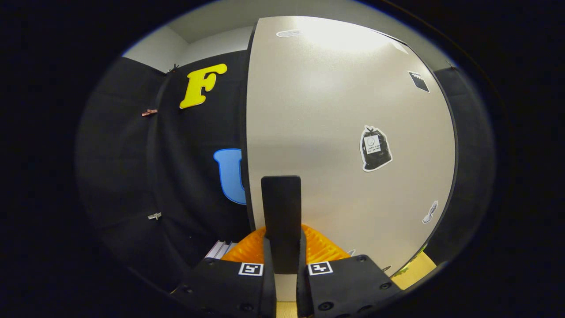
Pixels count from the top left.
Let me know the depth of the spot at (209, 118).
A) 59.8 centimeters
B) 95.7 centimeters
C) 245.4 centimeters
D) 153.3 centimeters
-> A
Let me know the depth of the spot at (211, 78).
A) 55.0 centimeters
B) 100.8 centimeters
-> A
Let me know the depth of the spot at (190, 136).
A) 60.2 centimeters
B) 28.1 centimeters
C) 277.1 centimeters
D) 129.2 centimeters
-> A
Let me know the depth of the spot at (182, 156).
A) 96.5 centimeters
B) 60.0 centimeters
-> B
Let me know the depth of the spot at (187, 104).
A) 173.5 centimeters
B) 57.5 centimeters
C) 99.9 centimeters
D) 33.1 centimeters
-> B
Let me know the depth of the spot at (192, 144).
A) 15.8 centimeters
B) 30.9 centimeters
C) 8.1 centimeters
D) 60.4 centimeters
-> D
